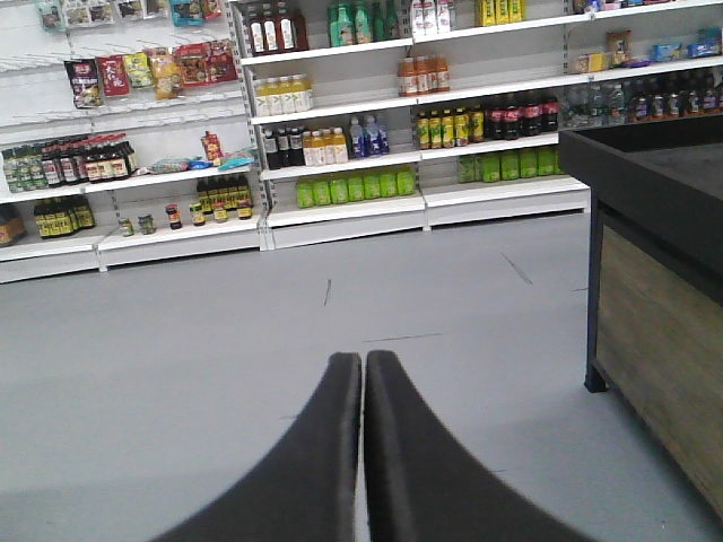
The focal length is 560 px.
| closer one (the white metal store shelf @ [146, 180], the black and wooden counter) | The black and wooden counter |
